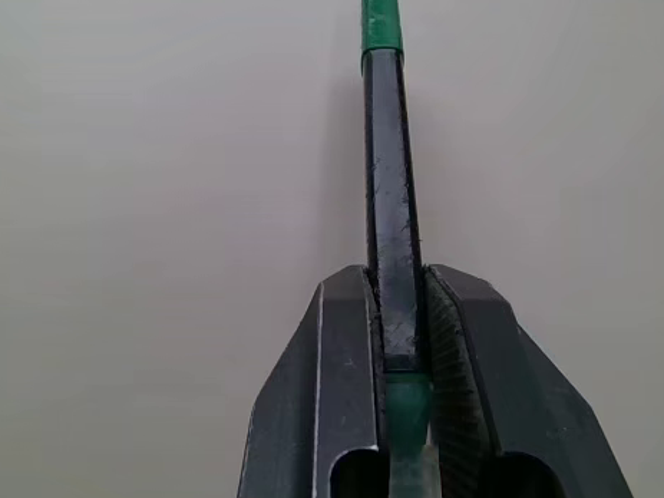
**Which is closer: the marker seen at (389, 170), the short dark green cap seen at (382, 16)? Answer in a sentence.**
I'd say the marker.

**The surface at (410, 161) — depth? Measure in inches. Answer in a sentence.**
The camera is 4 inches from the surface at (410, 161).

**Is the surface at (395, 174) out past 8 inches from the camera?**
No

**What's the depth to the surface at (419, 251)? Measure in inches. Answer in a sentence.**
It's roughly 4 inches from the lens.

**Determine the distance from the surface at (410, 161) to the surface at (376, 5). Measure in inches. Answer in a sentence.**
I get 2 inches.

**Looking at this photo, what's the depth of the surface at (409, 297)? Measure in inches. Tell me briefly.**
Somewhere near 4 inches.

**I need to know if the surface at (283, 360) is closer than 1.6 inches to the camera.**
No

